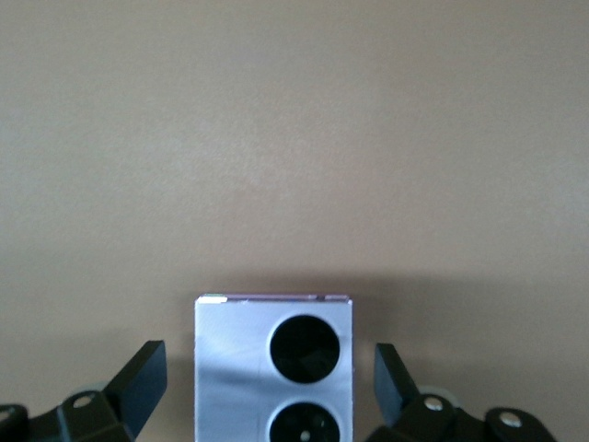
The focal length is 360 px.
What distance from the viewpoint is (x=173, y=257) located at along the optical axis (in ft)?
0.589

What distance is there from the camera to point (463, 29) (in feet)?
0.591

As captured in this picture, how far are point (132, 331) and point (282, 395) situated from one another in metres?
0.085

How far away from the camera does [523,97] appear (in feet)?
0.589

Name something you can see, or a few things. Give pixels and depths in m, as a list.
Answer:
- lilac-white flip phone (231,369): 0.151 m

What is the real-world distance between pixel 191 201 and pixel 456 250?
135 millimetres

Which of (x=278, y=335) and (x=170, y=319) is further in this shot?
(x=170, y=319)

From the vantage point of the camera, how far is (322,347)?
15.0 cm

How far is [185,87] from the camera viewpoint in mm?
181

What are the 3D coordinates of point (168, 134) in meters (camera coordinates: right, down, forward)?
(-0.065, -0.044, 0.180)

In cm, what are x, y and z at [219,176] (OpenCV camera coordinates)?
(-3.9, -2.3, 18.0)

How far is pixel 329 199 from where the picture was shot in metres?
0.179

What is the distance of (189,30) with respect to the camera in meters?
0.181

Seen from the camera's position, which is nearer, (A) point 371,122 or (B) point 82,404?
(B) point 82,404

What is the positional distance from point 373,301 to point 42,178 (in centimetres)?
17.9

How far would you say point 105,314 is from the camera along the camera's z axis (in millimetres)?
179

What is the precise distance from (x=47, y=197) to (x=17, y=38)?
83mm

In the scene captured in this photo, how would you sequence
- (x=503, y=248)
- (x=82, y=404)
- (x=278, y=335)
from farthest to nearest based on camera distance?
(x=503, y=248), (x=278, y=335), (x=82, y=404)
